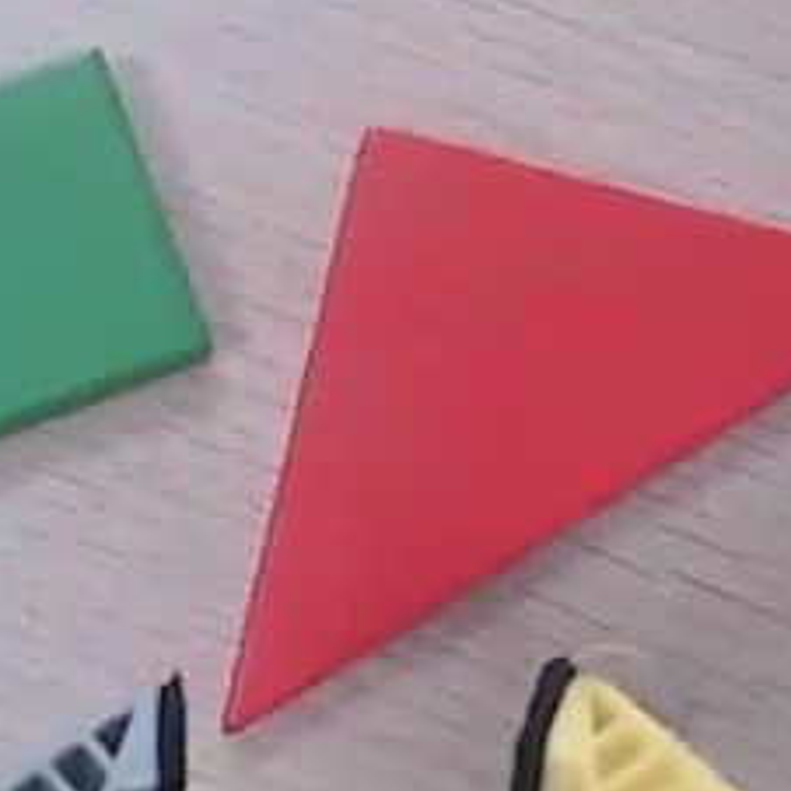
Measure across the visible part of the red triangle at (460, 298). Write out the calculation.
Real span ≈ 4.9 cm
Edge pixels: (361, 141), (592, 509)
Apparent span = √((592 - 361)² + (509 - 141)²) = 434 px
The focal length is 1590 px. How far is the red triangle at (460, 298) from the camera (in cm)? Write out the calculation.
Depth = focal length × real span / apparent span = 1590 × 4.9 / 434 = 18.0 cm
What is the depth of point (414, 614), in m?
0.180
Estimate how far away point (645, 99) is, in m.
0.184
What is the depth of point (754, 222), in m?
0.179
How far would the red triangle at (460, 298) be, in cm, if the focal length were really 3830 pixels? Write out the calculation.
Depth = focal length × real span / apparent span = 3830 × 4.9 / 434 = 43.2 cm
